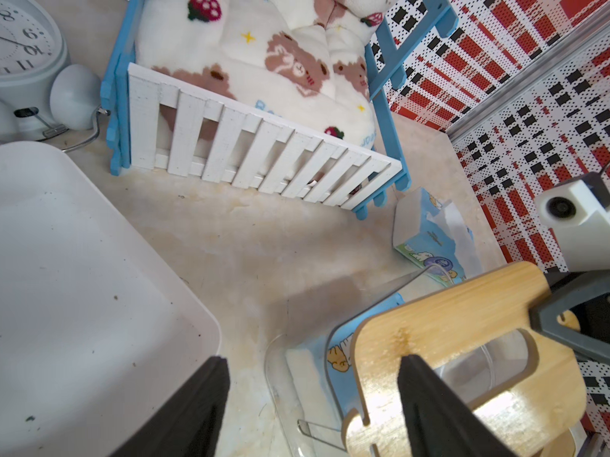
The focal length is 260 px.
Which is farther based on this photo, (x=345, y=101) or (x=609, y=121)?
(x=609, y=121)

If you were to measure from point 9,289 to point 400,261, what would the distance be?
1.364 ft

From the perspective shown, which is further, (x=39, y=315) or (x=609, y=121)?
(x=609, y=121)

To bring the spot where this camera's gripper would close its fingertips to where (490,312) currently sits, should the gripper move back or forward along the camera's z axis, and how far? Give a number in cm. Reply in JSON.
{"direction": "forward", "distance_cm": 7.8}

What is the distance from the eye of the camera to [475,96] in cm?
66.6

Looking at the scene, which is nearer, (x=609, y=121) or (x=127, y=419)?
(x=127, y=419)

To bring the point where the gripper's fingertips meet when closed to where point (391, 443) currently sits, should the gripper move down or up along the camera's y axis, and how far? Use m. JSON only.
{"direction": "down", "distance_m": 0.060}

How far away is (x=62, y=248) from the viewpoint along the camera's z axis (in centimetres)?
20.1

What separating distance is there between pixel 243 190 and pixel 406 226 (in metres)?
0.251

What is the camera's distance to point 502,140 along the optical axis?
673mm

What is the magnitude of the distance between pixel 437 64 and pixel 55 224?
0.703 meters

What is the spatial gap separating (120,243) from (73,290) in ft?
0.138

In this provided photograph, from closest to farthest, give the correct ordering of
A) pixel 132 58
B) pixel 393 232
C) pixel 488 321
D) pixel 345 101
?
pixel 488 321, pixel 132 58, pixel 345 101, pixel 393 232

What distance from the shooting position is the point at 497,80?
0.633 m

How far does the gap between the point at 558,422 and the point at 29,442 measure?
1.106 feet

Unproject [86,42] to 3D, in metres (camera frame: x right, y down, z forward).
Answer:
(-0.230, -0.184, 0.276)

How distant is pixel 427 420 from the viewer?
0.074 metres

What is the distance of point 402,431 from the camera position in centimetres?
14.2

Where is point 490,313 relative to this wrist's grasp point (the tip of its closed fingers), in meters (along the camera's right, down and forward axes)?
(0.124, 0.005, 0.077)

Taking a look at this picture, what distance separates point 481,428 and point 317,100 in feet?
1.007

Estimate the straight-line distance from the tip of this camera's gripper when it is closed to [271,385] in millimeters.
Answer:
169

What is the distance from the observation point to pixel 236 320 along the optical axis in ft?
0.805

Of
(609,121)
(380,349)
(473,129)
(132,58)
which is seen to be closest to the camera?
(380,349)

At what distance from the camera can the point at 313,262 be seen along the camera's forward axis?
0.316m

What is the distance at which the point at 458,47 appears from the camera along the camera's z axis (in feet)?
1.770

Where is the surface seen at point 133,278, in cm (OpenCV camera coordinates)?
(-14.1, 3.9, 21.7)

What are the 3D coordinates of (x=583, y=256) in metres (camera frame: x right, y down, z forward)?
(0.247, 0.023, 0.220)
